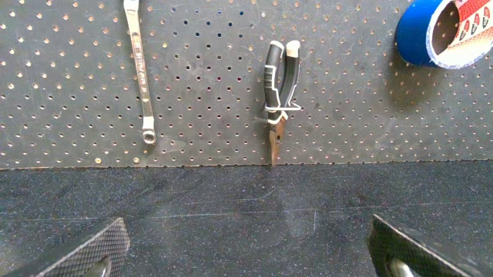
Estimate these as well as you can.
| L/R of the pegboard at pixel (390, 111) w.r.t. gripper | right |
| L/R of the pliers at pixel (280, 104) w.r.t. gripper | right |
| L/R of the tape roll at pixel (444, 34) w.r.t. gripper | right |
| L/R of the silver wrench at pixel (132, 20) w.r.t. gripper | left |
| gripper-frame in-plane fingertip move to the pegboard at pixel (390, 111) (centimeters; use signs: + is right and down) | 20, 5 |
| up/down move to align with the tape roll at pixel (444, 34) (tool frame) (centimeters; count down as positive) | -5 |
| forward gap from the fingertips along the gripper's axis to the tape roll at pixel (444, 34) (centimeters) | 29 |
